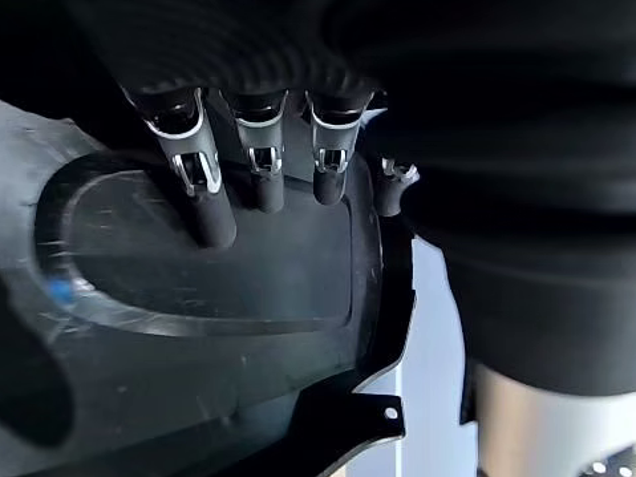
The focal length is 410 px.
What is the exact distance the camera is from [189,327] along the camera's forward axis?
0.133 metres

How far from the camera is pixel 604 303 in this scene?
57mm

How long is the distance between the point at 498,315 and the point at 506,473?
0.128ft

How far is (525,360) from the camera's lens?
69 millimetres

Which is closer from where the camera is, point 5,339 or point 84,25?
point 84,25

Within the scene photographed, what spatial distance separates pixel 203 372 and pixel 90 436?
42 mm

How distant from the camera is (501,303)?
0.066 m

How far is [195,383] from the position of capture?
13.1cm

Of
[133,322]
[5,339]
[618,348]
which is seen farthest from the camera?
[133,322]

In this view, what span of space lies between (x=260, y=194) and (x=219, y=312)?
0.052 metres

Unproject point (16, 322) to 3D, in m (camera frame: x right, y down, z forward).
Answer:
(-0.070, 0.019, 0.091)

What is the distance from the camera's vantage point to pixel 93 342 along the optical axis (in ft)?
0.342

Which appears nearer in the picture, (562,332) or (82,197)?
(562,332)

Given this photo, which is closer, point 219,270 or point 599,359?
point 599,359

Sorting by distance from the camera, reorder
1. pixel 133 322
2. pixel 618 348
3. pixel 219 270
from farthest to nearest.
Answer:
pixel 219 270, pixel 133 322, pixel 618 348

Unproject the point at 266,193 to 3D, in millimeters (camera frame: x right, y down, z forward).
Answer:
(-21, -18, 170)

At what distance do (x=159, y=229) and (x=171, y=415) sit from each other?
0.058 metres

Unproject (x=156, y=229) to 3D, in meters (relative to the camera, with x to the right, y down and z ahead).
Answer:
(-0.050, -0.003, 0.127)

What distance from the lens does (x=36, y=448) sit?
8.8 cm

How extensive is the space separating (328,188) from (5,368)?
0.412 feet

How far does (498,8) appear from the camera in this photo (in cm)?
4.8

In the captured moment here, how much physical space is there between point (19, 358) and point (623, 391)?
0.119m

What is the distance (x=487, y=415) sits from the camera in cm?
8.0
